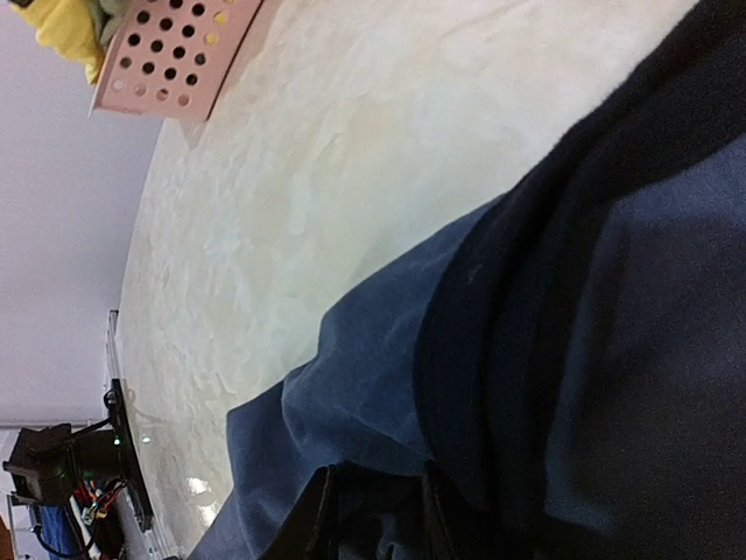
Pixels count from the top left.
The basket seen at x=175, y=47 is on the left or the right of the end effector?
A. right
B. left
B
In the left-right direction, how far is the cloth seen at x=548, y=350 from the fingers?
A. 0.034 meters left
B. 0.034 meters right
B
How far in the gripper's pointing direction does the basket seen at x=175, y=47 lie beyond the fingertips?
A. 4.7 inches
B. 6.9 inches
B
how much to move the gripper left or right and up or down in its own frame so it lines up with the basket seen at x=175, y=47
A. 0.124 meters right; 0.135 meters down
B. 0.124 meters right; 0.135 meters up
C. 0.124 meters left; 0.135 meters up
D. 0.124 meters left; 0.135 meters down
C
